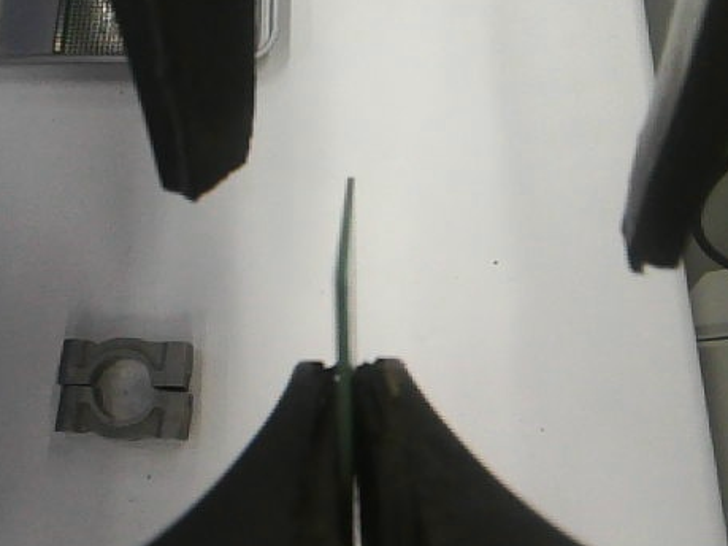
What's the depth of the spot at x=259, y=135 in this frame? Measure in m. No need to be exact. The spot at x=259, y=135 sits about 0.36 m away.
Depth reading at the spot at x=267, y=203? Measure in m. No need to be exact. 0.35 m from the camera.
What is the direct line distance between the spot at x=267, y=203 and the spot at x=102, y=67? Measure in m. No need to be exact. Roughly 0.11 m in a straight line.
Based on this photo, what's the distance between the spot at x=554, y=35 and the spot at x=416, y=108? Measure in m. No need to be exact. My estimate is 0.08 m.
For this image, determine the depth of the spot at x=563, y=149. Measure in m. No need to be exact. Roughly 0.36 m from the viewpoint.
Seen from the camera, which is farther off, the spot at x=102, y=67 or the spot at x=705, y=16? The spot at x=102, y=67, it's more distant.
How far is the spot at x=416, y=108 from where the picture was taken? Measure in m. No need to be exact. About 0.36 m.
